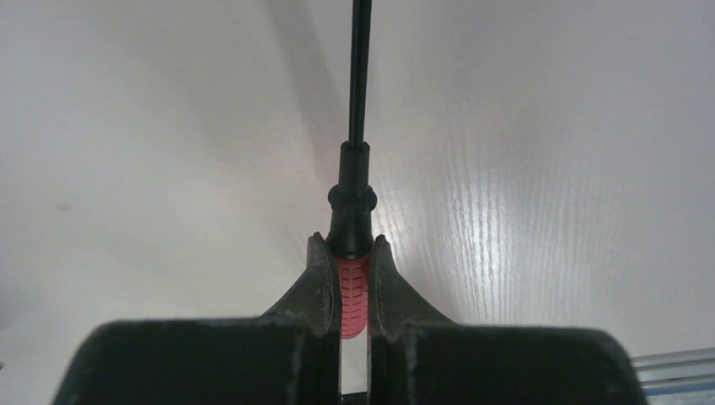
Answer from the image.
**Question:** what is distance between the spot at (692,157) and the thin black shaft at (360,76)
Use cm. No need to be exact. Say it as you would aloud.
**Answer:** Eighteen centimetres

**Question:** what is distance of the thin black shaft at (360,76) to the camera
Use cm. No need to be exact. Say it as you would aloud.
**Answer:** Twelve centimetres

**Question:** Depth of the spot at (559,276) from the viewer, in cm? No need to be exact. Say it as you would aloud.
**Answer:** Twenty-three centimetres

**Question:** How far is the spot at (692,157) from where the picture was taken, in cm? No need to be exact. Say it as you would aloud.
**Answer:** Eighteen centimetres

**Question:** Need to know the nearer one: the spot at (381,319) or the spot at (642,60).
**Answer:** The spot at (381,319)

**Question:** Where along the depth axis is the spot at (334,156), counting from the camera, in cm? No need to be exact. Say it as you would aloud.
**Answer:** Seventeen centimetres

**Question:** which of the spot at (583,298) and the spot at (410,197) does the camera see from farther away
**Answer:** The spot at (583,298)

